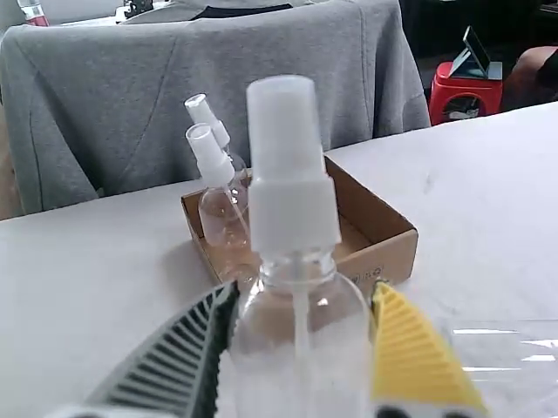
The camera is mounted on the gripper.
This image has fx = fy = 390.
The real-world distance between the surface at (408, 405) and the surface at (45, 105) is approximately 572 mm.
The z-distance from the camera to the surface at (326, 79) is 557 mm.
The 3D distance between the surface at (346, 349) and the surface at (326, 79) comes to 500 mm.
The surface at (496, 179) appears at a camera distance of 506 mm.
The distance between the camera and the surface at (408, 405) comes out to 75 mm.
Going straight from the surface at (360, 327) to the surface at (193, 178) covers 518 mm.
